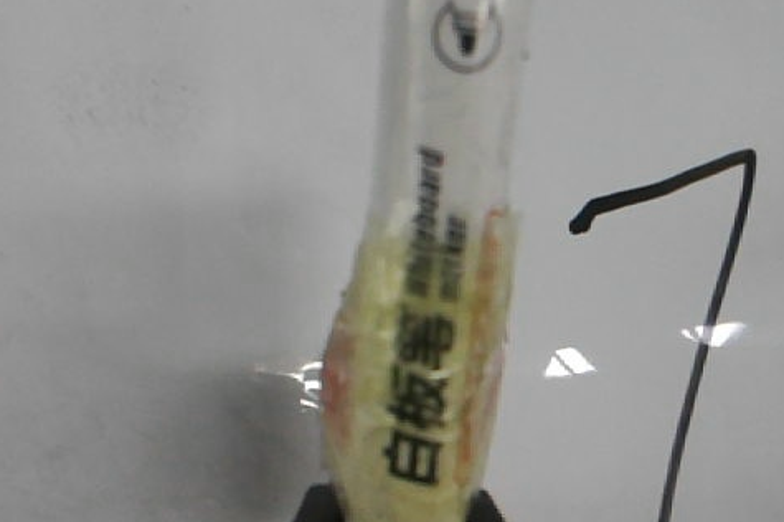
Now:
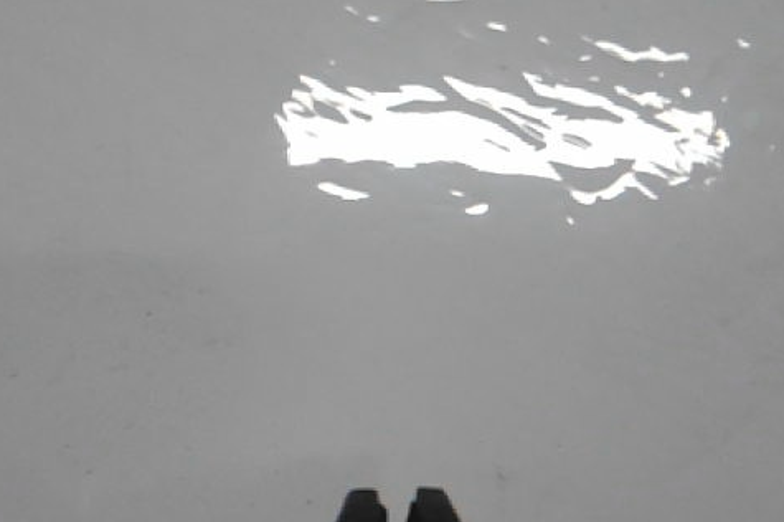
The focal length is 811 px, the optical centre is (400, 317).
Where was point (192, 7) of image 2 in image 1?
out of view
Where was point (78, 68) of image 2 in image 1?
out of view
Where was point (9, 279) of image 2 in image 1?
out of view
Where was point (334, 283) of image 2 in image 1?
out of view
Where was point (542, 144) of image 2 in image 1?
out of view
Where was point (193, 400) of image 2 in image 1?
out of view
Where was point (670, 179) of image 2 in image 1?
out of view
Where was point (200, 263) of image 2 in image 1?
out of view
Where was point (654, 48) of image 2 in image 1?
out of view
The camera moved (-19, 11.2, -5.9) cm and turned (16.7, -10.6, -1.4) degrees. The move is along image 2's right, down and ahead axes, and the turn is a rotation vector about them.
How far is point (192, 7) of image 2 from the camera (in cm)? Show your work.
In image 1: out of view, so can't triangulate
Estimated depth ≈ 17.5 cm
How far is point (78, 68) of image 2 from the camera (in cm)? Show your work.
In image 1: out of view, so can't triangulate
Estimated depth ≈ 16.9 cm
